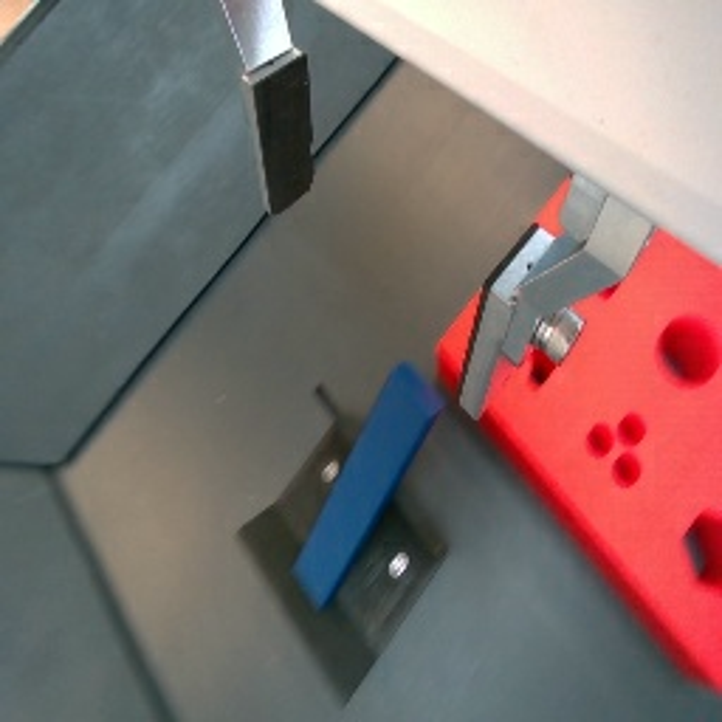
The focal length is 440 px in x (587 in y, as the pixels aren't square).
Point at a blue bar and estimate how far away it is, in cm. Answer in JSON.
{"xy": [407, 407], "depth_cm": 26.0}
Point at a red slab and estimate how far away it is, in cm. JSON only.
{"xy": [621, 441], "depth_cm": 29.2}
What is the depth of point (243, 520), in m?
0.372
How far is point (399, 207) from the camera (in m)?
0.415
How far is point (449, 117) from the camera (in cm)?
42.8
